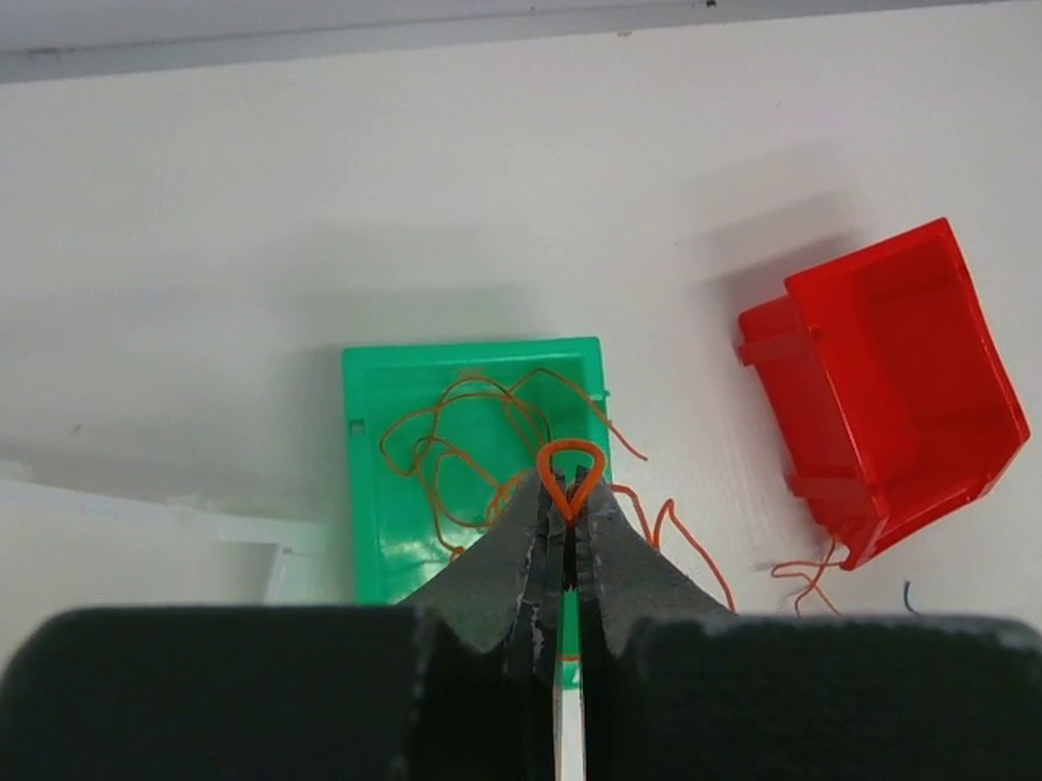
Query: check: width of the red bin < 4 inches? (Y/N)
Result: N.
